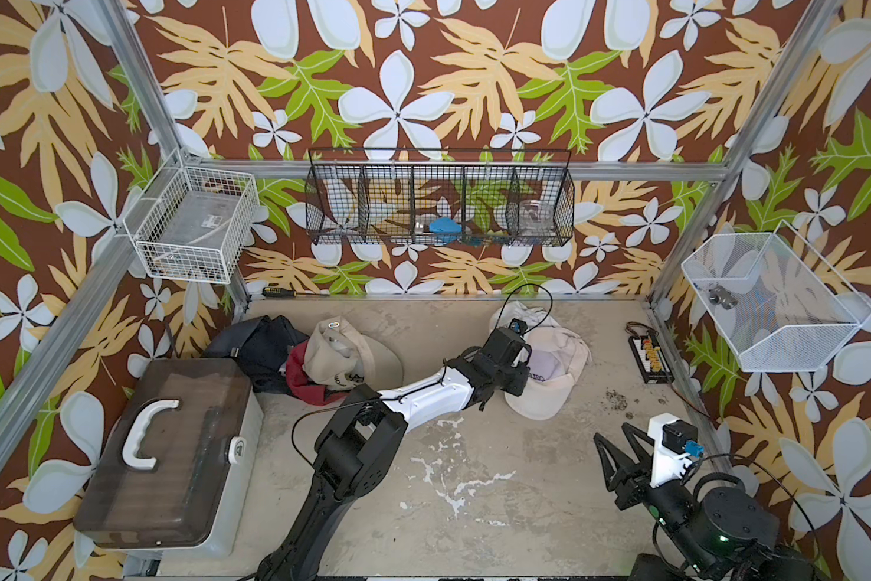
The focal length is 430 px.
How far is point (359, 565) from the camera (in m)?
0.803
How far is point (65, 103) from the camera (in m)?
0.658
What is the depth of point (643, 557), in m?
0.694
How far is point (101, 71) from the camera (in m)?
0.728
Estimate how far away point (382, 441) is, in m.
0.554
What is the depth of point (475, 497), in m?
0.880
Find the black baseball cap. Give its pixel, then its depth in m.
(263, 343), 1.025 m
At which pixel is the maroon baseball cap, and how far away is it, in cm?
(309, 392), 90.2 cm
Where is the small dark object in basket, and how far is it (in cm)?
(717, 295), 86.5 cm
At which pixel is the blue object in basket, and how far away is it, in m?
(446, 228), 0.962 m
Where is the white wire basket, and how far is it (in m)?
(187, 224), 0.868 m
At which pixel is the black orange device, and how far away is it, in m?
(652, 359), 1.075 m
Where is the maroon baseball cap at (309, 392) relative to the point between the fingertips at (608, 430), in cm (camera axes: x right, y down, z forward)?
-51.9, -2.7, 25.1
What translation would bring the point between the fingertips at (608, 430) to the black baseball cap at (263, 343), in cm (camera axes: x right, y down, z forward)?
-66.1, -12.7, 37.4
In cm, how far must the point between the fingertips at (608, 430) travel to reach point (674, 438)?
13.5
